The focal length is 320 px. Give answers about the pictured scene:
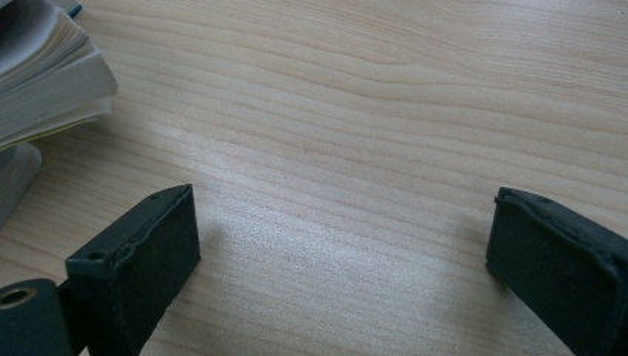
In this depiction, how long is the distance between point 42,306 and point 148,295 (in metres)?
0.02

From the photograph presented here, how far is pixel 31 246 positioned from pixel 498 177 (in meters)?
0.15

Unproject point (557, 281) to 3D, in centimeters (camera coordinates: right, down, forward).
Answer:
(4.9, 2.1, 6.4)

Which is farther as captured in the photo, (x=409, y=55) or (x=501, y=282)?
(x=409, y=55)

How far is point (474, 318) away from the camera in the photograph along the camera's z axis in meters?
0.09

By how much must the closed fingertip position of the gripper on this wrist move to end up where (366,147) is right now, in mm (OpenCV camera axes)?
(10, -17, 2)

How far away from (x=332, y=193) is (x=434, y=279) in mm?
40

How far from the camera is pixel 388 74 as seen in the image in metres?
0.13

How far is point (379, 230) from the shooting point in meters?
0.10

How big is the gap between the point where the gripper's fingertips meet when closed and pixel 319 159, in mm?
15

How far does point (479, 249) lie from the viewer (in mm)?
99

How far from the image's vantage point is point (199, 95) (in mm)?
125

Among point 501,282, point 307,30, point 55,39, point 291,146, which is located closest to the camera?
point 55,39

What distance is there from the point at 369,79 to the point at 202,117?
66mm

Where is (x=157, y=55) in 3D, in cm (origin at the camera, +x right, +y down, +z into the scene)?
(-6.5, -5.1, 13.4)

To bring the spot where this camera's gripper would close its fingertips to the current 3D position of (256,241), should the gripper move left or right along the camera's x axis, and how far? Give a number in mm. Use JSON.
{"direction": "left", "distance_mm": 26}

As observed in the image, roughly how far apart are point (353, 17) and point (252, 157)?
82mm

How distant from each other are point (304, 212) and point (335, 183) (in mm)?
15

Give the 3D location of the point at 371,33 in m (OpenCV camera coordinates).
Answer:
(0.025, -0.062, 0.139)

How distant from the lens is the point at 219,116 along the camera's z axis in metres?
0.12

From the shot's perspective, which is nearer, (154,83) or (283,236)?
(283,236)

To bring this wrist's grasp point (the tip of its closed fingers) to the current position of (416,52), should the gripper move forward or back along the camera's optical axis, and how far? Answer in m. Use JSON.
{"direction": "forward", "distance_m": 0.022}

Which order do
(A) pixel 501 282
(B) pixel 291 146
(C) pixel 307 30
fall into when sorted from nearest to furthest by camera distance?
(A) pixel 501 282, (B) pixel 291 146, (C) pixel 307 30

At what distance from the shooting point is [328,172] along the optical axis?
0.361 feet

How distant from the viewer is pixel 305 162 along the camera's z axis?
112 mm

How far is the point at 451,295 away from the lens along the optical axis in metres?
0.09

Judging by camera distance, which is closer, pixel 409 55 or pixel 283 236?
pixel 283 236
